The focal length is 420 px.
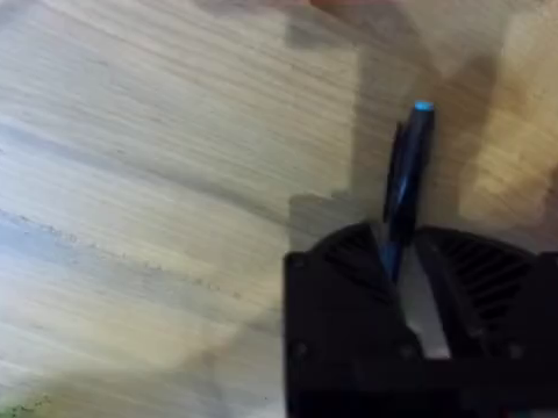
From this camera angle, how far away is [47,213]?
201 mm

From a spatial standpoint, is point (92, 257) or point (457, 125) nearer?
point (457, 125)

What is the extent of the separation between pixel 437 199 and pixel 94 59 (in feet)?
0.532

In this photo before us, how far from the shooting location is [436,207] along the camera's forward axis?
0.655ft

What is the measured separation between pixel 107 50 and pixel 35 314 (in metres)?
0.137

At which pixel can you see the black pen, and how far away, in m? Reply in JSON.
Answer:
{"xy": [402, 192], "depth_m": 0.202}

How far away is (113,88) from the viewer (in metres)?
0.181

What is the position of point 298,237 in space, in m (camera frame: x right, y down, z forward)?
(0.009, 0.014, 0.205)

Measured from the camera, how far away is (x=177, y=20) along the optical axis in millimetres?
172

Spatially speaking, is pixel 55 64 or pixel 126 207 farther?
pixel 126 207

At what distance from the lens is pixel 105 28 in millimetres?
173

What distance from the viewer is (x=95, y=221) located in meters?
0.202

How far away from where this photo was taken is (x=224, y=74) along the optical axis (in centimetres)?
17.9

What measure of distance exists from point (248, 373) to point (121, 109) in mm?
151

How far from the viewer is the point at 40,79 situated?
0.180 metres

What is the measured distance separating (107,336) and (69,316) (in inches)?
0.84

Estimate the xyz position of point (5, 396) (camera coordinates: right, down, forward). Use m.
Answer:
(-0.150, 0.103, 0.239)
